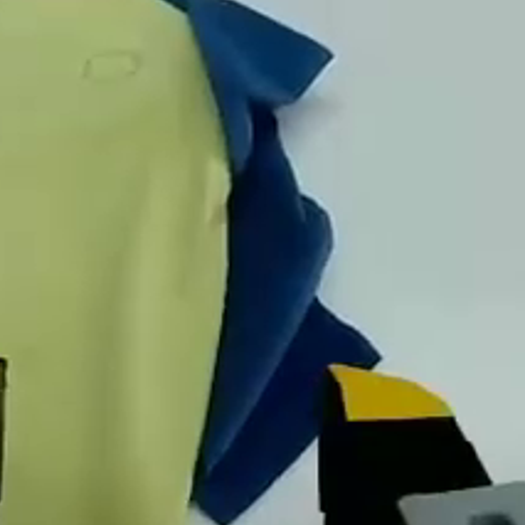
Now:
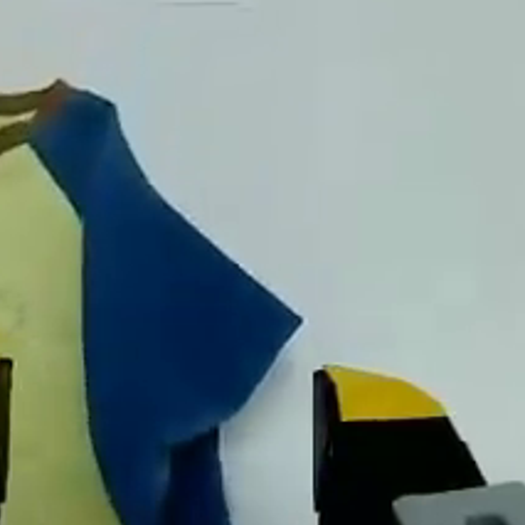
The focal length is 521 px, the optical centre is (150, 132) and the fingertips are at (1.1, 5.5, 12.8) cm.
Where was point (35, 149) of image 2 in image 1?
out of view
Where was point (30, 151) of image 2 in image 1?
out of view
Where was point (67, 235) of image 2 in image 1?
[174, 27]
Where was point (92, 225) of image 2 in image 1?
[195, 19]
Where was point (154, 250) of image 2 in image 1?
[250, 35]
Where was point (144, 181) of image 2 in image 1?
[229, 0]
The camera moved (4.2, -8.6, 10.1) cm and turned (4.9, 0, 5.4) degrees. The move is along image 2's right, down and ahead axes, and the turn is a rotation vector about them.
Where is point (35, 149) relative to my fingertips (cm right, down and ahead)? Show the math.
In image 1: out of view, so can't triangulate
Depth: about 26.4 cm
Right of the camera = (x - centre x) * depth / focal length = (35 - 150) * 26.4 / 521 = -5.8 cm
Down from the camera = (y - centre y) * depth / focal length = (149 - 132) * 26.4 / 521 = 0.9 cm
From the fingertips = (right, down, depth) - fingertips = (-5.8, 0.9, 26.4) - (1.1, 5.5, 12.8) = (-6.9, -4.6, 13.6) cm
Between the fingers? no
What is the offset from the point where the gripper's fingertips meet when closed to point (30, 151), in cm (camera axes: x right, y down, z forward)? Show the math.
In image 1: out of view, so can't triangulate
Depth: about 26.4 cm
Right of the camera = (x - centre x) * depth / focal length = (30 - 150) * 26.4 / 521 = -6.1 cm
Down from the camera = (y - centre y) * depth / focal length = (151 - 132) * 26.4 / 521 = 1.0 cm
From the fingertips = (right, down, depth) - fingertips = (-6.1, 1.0, 26.4) - (1.1, 5.5, 12.8) = (-7.2, -4.5, 13.6) cm
Between the fingers? no
